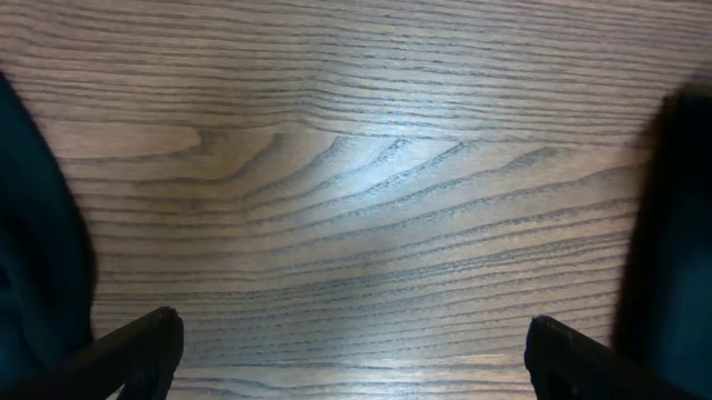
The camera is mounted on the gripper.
> Looking at the gripper, is the black garment at <46, 246> off to its left or its right?
Left
> In the direction the gripper is pointing, how far off is the black garment at <46, 246>?
0.059 m
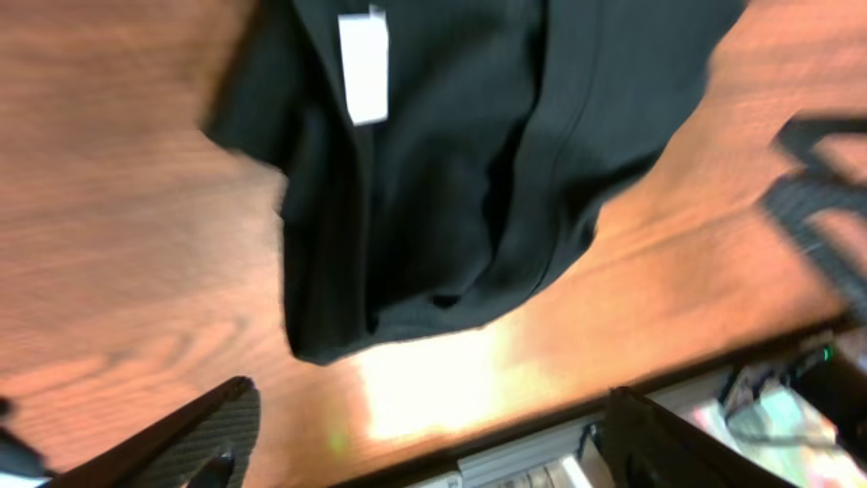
> In the direction the gripper is pointing, how far off is the black garment at <443, 201>?
0.093 m
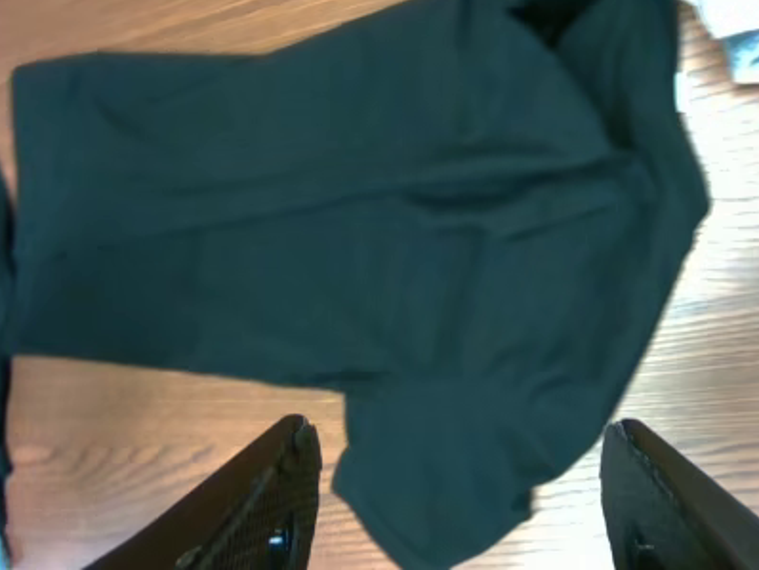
> In the direction the gripper is pointing, how far off is the cloth at <376, 214>?
0.365 m
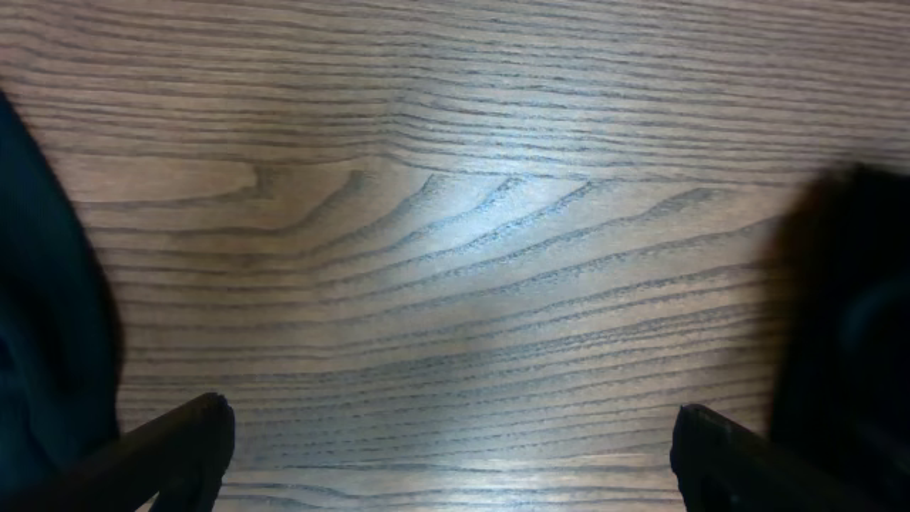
> In the direction the gripper is pointing, how far off is the black garment at <59, 332>?
0.055 m
